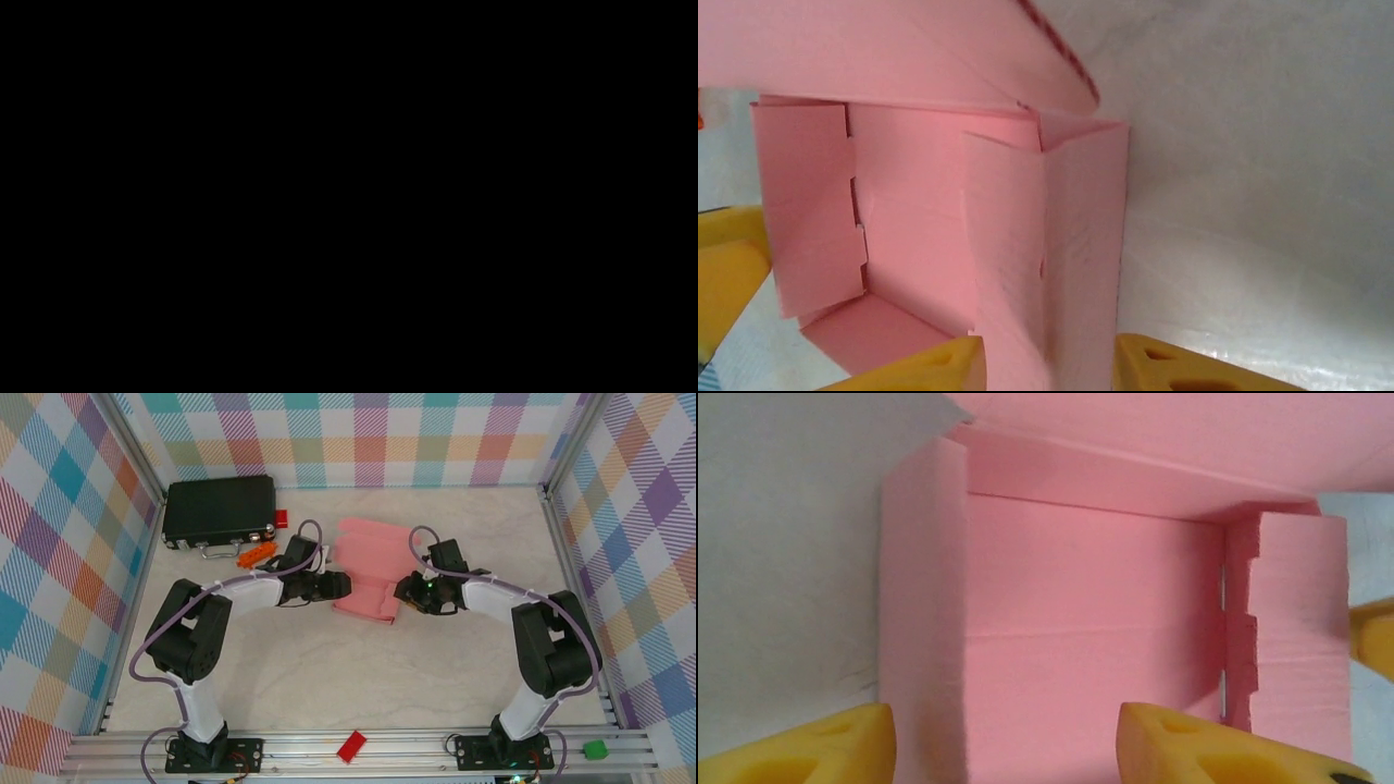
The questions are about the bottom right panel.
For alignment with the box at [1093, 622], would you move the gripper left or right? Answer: right
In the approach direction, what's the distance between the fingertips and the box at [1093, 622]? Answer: 0.066 meters
